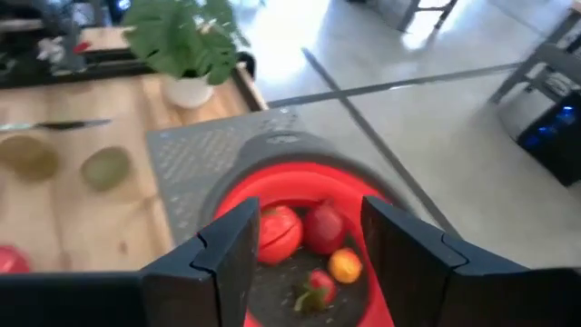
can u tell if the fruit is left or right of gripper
Left
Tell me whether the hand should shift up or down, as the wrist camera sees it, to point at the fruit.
Down
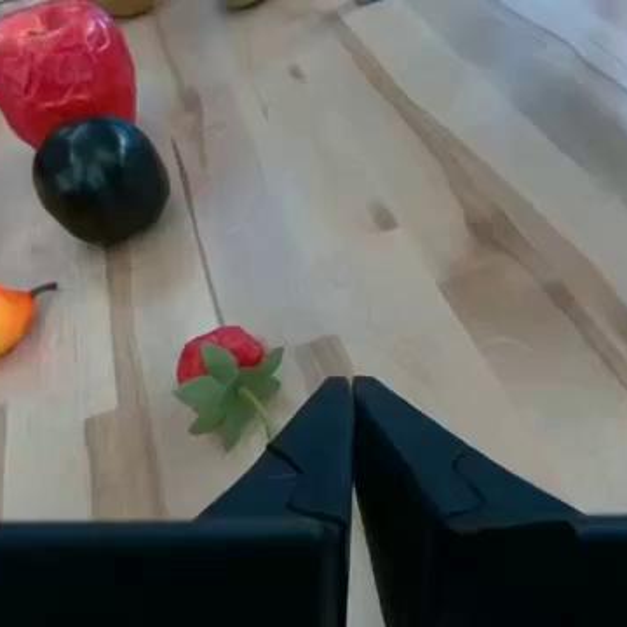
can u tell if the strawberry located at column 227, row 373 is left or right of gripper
Left
